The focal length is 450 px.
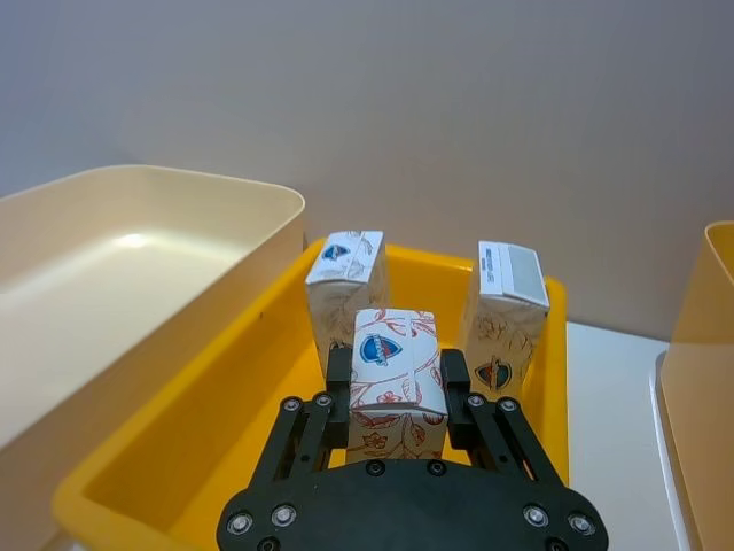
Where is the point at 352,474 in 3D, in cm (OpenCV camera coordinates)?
(-0.4, 5.2, 11.7)

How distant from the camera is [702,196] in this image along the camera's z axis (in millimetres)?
308

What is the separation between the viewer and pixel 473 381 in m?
0.253

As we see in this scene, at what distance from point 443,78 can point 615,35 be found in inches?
4.40

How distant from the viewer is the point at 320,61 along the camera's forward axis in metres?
0.353

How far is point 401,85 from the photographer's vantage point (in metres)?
0.341

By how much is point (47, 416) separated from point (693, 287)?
349 mm

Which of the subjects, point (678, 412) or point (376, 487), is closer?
point (376, 487)

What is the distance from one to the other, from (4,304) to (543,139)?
45.6 centimetres

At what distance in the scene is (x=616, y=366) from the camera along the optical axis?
13.34 inches

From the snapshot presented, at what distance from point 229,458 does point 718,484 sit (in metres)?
0.248

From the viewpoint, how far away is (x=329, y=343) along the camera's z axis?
0.824 ft

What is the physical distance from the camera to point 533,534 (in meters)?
0.103

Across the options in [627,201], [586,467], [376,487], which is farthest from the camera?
[627,201]

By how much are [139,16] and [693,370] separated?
49.5 centimetres

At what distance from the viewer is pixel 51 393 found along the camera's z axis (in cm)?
30.2

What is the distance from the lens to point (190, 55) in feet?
1.279

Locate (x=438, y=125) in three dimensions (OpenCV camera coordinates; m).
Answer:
(0.054, -0.115, 0.346)

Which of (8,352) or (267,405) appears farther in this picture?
(8,352)

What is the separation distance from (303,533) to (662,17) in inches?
13.12

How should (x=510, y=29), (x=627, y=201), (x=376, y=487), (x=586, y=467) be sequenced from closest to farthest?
(x=376, y=487), (x=586, y=467), (x=510, y=29), (x=627, y=201)

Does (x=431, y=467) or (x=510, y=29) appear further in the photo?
(x=510, y=29)

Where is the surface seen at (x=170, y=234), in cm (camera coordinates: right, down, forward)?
(-21.2, -4.4, 48.0)
